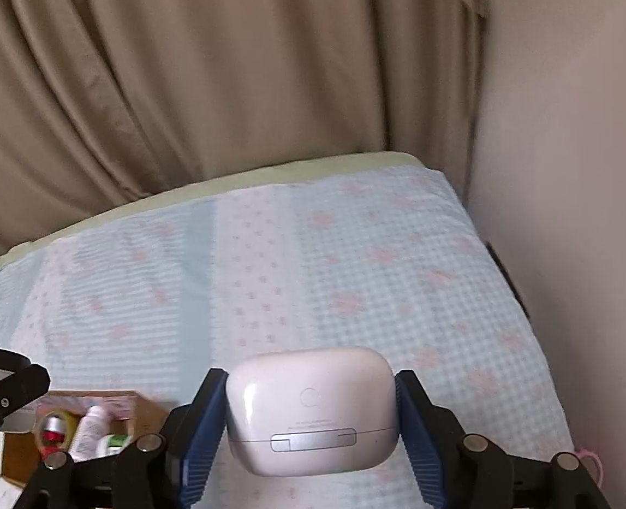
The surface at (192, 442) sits 0.068 m from the camera.
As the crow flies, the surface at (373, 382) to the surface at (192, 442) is 0.056 m.
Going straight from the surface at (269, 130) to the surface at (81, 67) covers 0.484 m.
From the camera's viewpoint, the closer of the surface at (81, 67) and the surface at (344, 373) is the surface at (344, 373).
